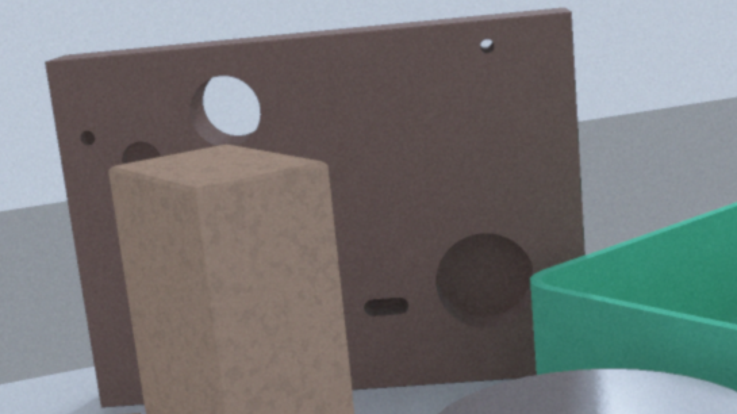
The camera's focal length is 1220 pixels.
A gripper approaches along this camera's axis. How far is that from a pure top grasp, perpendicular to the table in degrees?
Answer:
78°
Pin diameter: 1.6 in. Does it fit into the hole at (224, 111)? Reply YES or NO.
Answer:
NO
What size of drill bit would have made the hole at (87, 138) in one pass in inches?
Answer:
0.2 in
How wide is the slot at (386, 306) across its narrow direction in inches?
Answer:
0.2 in
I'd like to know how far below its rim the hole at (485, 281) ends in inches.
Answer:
0.5 in
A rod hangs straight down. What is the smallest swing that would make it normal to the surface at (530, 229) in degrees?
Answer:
90°
